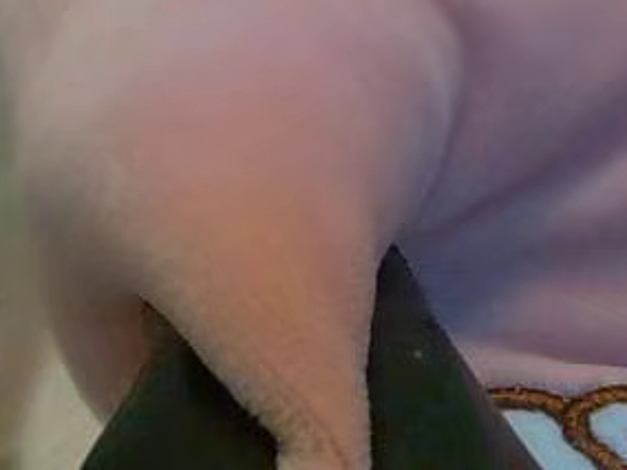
Q1. I'd like the distance from the camera to the spot at (294, 65). (Unit: centimeters)
A1. 7.4

Q2. Is the spot at (557, 334) farther from the camera than the spot at (232, 457), or is it the other way around?
A2. spot at (557, 334)

Q3. Distance of the spot at (391, 371) relative to the spot at (433, 49)? (Unit: centimeters)
A3. 3.4

Q4. How far is the spot at (259, 250) located from the spot at (232, 457)? (Unit: centimeters)
A4. 1.4

Q5. the depth at the spot at (433, 49)? (Unit: centimeters)
A5. 8.5

